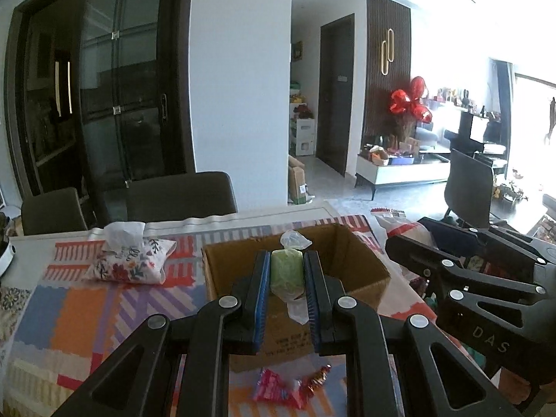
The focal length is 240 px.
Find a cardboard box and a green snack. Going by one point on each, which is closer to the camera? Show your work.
Cardboard box: at (346, 258), depth ≈ 39.1 cm
Green snack: at (286, 261), depth ≈ 12.0 cm
Comparison: 12.0 < 39.1
Closer: green snack
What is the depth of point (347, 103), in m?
2.741
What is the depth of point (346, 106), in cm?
277.3
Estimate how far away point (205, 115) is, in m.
1.244
